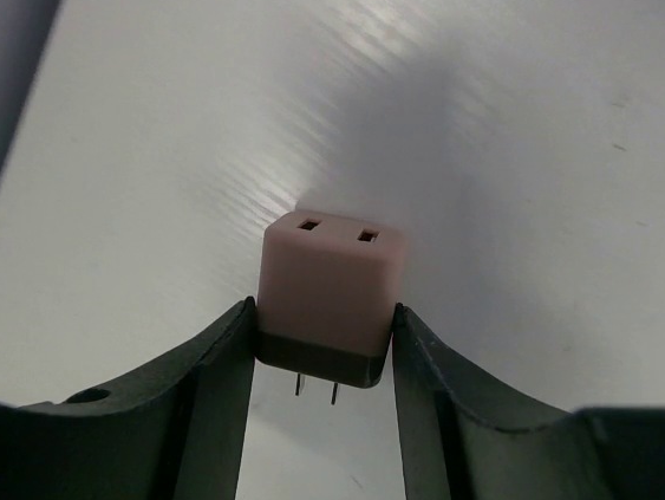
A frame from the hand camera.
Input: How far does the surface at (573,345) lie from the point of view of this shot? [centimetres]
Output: ~15.6 cm
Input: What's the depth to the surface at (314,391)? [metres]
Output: ~0.178 m
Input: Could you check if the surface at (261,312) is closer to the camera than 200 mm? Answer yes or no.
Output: Yes
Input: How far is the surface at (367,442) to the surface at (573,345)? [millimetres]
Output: ~86 mm
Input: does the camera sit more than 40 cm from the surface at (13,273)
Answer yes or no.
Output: No
